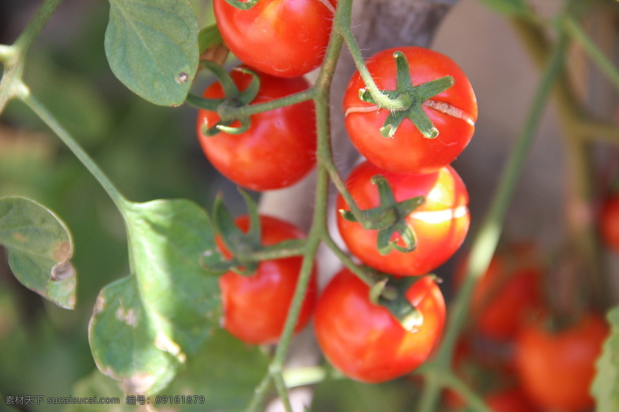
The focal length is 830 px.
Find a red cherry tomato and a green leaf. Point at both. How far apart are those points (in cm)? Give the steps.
Red cherry tomato: at (423, 220), depth ≈ 18.6 cm
Green leaf: at (175, 270), depth ≈ 20.3 cm
Difference across the image ≈ 6.0 cm
Depth difference = 20.3 - 18.6 = 1.7 cm
Straight-line distance = √(difference across the image² + depth difference²) = √(6.0² + 1.7²) = 6.2 cm
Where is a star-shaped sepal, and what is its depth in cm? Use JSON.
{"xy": [409, 99], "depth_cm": 16.6}
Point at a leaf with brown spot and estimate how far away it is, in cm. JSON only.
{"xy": [128, 340], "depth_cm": 19.7}
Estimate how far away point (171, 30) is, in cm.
18.0
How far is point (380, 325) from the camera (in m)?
0.204
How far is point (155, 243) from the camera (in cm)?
20.4
